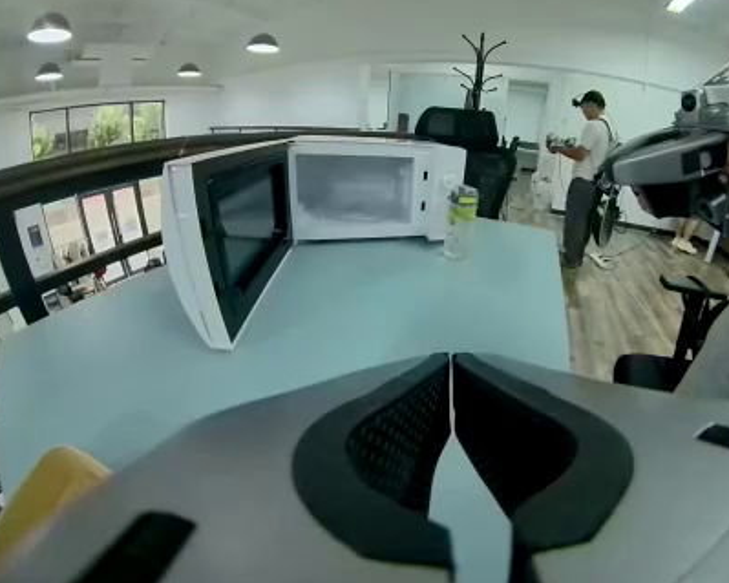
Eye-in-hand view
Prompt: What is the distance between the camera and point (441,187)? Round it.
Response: 24 inches from the camera.

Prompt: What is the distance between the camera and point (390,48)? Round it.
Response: 126 inches from the camera.

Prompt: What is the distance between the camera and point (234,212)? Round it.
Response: 15 inches from the camera.

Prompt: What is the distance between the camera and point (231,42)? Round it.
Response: 170 inches from the camera.

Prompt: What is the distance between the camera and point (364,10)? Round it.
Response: 119 inches from the camera.

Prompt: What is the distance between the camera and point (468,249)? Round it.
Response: 24 inches from the camera.

